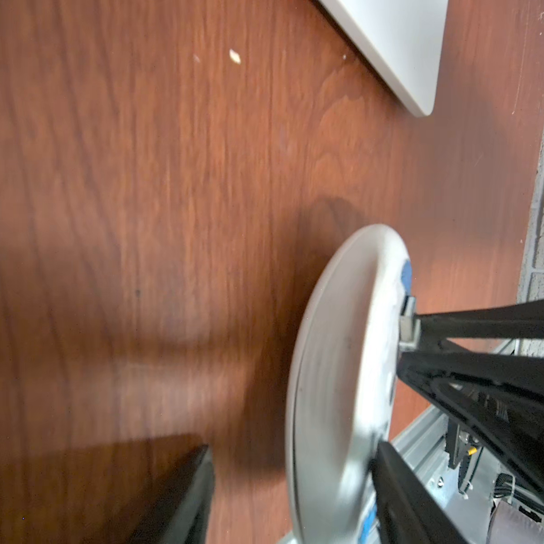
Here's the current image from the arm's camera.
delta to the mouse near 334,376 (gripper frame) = Right: 0.011m; up: 0.024m; forward: 0.006m.
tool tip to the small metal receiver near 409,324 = 0.059m.
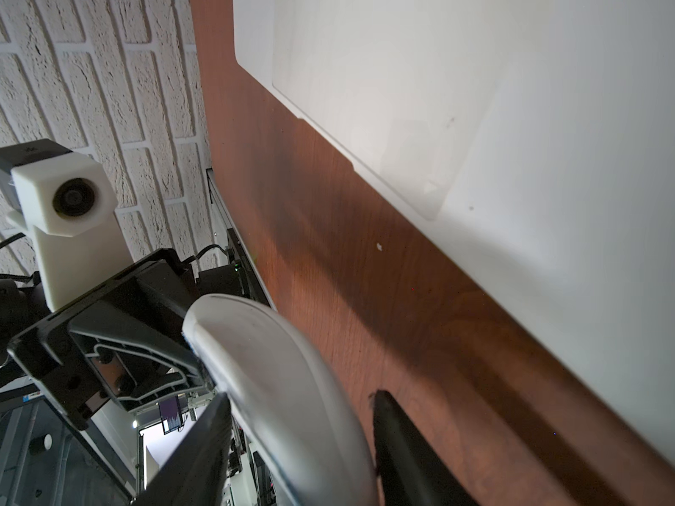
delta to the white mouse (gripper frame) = Left: 0.009m; up: 0.014m; back: 0.002m.
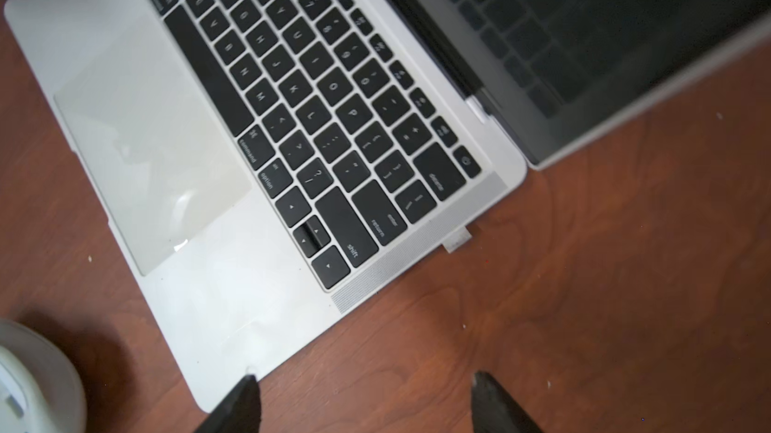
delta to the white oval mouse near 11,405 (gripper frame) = Left: 0.191m; down: 0.070m; forward: 0.042m.
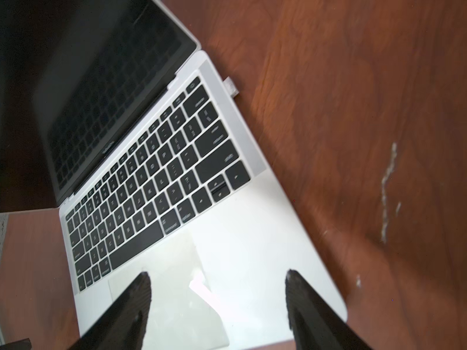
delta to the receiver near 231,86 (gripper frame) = Right: 0.008m; up: 0.074m; forward: 0.113m.
